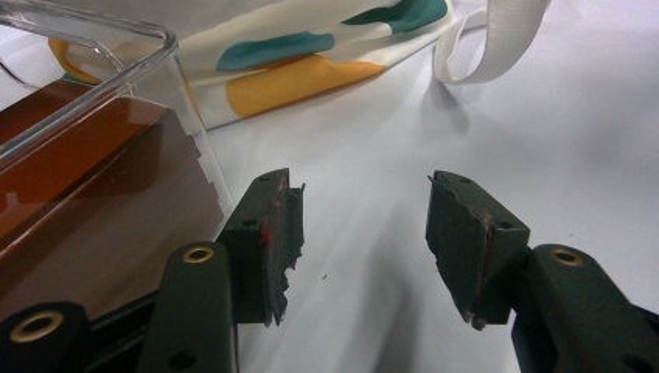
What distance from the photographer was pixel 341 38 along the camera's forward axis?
0.190m

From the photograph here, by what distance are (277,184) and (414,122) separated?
0.114m

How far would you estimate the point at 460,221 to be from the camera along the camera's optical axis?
0.268 ft

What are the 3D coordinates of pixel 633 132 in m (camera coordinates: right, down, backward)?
(0.154, -0.027, -0.170)

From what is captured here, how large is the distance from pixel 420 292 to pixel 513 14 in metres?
0.121

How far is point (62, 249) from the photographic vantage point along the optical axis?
7.7 cm

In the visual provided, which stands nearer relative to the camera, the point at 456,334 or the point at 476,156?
the point at 456,334

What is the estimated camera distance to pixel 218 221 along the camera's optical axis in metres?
0.116

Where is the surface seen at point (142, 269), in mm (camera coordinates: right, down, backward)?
(-53, 24, -96)

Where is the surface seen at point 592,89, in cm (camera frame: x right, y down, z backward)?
(15.3, -5.7, -19.4)

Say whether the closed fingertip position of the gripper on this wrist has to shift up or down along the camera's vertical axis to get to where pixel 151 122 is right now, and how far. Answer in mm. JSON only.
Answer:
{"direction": "up", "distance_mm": 25}

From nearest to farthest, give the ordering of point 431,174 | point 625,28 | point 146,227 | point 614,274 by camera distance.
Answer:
1. point 146,227
2. point 614,274
3. point 431,174
4. point 625,28

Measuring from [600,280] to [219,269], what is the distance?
0.070 meters

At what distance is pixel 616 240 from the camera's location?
0.429 feet

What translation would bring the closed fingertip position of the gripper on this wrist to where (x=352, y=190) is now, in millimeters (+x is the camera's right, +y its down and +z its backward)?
(0, -6, -39)

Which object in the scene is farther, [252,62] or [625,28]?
[625,28]

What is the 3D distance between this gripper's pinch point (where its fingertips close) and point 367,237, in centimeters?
2.7

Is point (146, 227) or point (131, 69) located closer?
point (131, 69)

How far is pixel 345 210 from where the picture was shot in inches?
5.72

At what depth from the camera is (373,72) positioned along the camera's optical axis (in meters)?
0.203

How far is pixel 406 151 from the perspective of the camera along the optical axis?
16.7 centimetres

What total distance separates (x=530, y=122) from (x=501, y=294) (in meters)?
0.137

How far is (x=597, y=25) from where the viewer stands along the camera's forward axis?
0.243m

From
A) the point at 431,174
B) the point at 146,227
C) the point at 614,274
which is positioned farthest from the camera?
the point at 431,174

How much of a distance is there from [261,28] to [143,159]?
3.63 inches

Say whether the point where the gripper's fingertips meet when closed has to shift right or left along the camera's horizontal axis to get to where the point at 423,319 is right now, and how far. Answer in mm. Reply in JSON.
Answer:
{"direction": "right", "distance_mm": 22}
